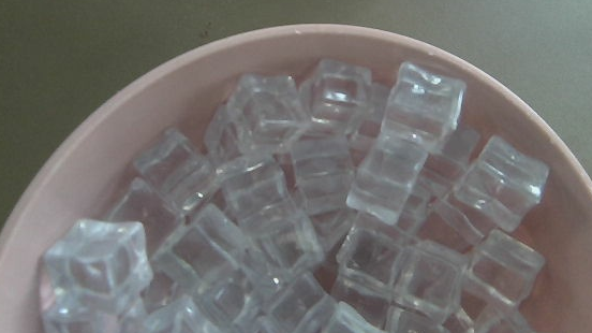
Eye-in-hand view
> the ice at column 424, row 103 broader than 10 millimeters
(yes/no)
yes
